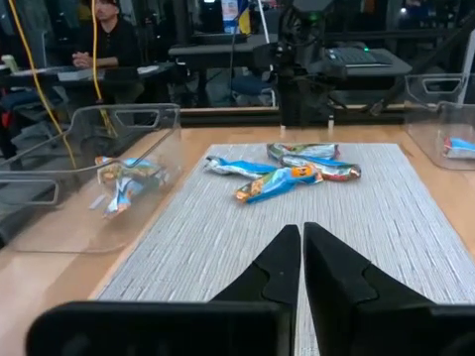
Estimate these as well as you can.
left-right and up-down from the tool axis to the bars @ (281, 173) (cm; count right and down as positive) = [0.1, 9.0]
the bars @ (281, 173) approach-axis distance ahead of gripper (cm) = 33.4
